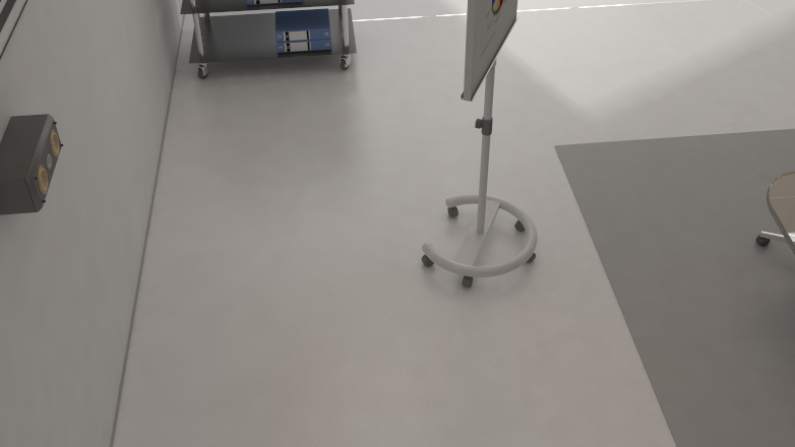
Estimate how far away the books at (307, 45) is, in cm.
543.2
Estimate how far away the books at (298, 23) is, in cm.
538.8
